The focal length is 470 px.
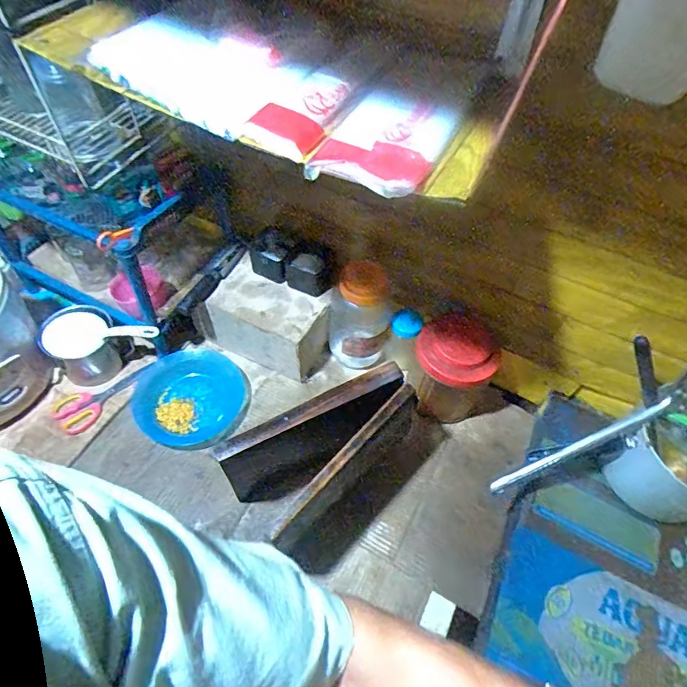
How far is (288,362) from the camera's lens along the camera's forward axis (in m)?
0.910

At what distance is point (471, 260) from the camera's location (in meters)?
0.790

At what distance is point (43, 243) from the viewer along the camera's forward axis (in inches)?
38.81

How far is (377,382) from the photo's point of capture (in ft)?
2.256

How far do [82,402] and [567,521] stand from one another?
892 mm

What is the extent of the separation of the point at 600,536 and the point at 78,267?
1.116 metres

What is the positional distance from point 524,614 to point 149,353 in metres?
0.817

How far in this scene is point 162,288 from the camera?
922mm

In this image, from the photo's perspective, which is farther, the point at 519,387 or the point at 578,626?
the point at 519,387

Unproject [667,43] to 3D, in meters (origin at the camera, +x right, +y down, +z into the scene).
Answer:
(0.276, -0.256, 0.398)

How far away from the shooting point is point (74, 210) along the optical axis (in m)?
0.850

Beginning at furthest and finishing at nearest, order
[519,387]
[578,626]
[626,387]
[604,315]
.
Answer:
[519,387] → [626,387] → [604,315] → [578,626]

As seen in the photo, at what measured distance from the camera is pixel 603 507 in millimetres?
768

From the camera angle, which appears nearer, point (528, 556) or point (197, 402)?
point (528, 556)

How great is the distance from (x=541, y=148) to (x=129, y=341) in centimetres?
79.0

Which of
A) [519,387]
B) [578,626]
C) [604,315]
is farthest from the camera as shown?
[519,387]

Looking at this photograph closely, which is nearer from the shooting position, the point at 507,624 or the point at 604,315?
the point at 507,624

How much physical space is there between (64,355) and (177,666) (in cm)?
76.4

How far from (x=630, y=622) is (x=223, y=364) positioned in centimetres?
81.0

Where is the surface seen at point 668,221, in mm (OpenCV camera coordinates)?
(427, -160, 613)

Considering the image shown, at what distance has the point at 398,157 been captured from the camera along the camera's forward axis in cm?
43.8

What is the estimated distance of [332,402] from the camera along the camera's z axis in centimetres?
66.9

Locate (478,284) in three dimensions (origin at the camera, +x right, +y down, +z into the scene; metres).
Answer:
(0.235, -0.103, 0.810)
